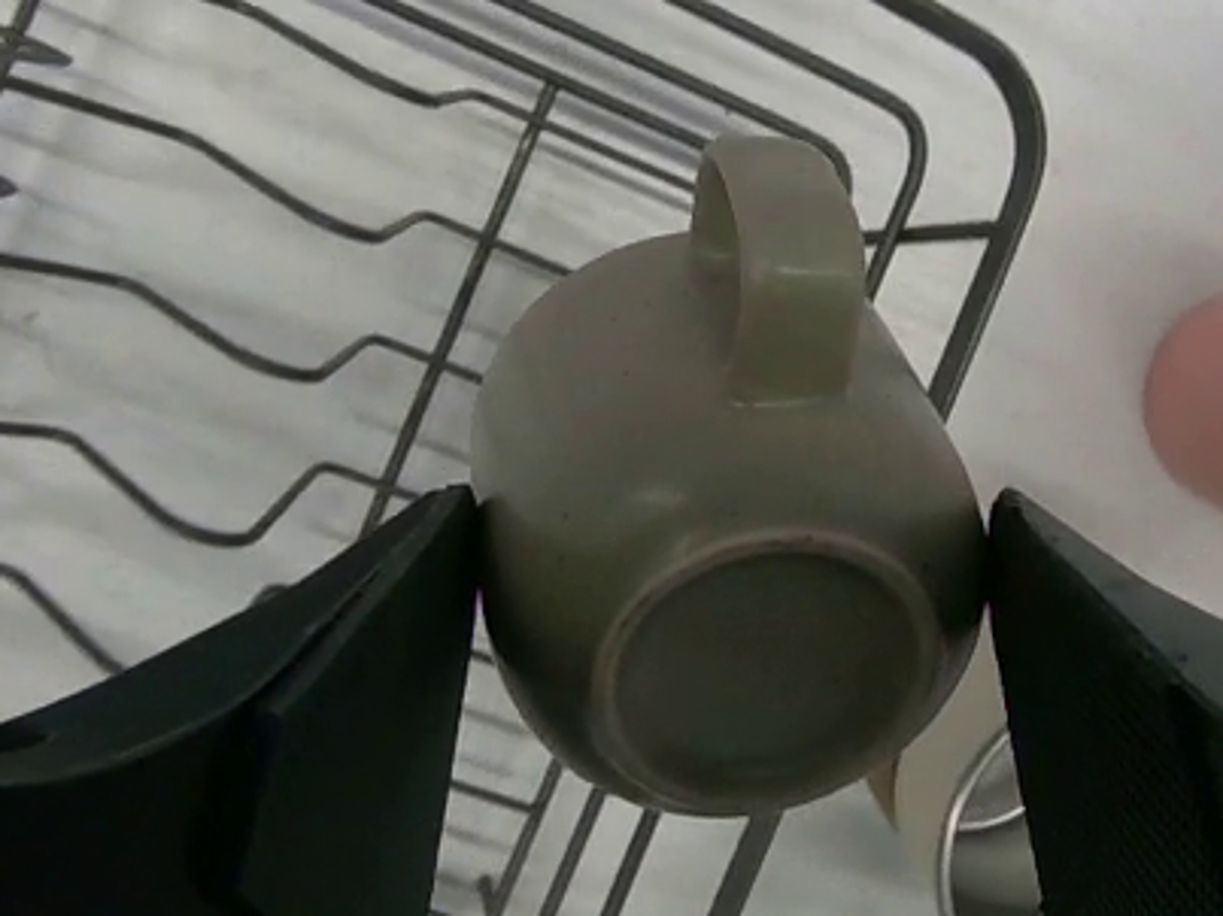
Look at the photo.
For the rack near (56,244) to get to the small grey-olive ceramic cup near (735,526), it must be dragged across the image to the right.
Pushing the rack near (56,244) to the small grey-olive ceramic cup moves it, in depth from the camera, closer
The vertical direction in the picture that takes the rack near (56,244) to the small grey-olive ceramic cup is down.
